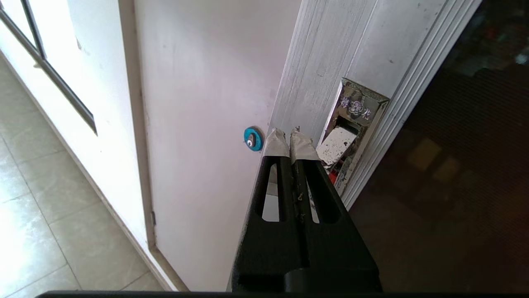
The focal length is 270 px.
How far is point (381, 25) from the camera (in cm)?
14.0
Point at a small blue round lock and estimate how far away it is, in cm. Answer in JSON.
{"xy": [252, 135], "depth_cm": 54.8}
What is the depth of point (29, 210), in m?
1.442
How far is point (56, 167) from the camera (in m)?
1.670
